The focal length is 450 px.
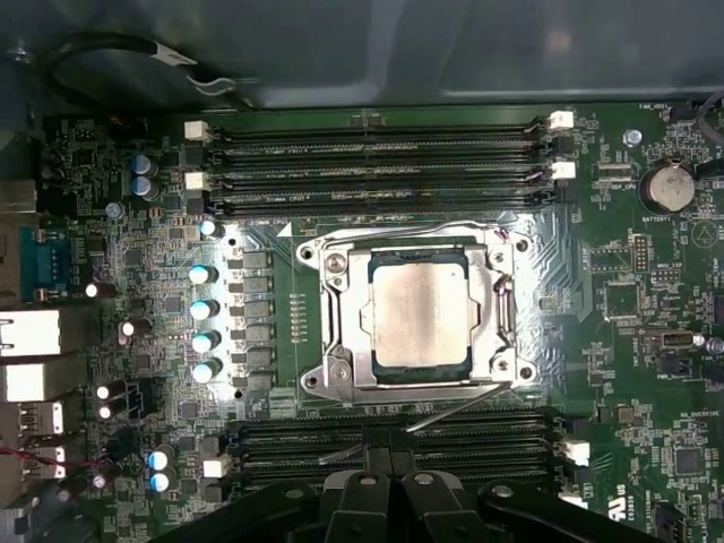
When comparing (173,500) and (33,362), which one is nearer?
(33,362)

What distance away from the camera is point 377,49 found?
15.4 cm

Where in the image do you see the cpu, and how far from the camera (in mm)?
[421, 316], 191 mm

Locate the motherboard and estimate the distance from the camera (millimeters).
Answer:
[103,170], 195 millimeters

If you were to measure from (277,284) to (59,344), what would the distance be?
0.279 feet

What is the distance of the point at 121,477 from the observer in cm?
19.5

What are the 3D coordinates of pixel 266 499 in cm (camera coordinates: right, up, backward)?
(-2.1, -5.1, -10.2)

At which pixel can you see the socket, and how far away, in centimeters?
(337, 341), 19.3 centimeters

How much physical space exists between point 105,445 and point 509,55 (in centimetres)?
21.7

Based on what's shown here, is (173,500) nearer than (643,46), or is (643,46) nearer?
(643,46)

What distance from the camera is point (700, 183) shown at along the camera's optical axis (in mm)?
202

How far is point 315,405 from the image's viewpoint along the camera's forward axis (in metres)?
0.197

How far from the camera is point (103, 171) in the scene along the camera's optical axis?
0.639 ft

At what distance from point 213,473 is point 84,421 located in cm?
6.6

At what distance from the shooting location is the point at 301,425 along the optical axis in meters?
0.195

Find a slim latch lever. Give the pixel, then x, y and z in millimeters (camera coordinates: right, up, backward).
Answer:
(453, 408), at (41, -58, -198)

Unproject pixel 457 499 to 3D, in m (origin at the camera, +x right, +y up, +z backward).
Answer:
(0.023, -0.052, -0.104)

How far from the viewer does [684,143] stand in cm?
20.2

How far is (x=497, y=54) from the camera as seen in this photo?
0.519 feet

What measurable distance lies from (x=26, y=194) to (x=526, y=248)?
0.204m
